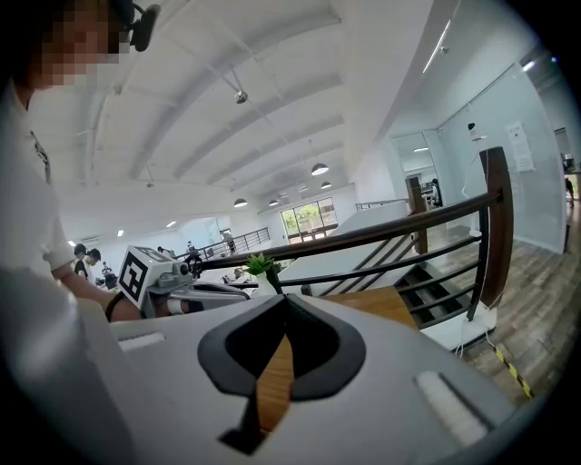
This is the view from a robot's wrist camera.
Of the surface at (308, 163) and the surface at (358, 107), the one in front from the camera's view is the surface at (358, 107).
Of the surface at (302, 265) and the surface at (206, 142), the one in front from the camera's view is the surface at (302, 265).
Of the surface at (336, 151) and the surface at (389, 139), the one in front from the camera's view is the surface at (389, 139).
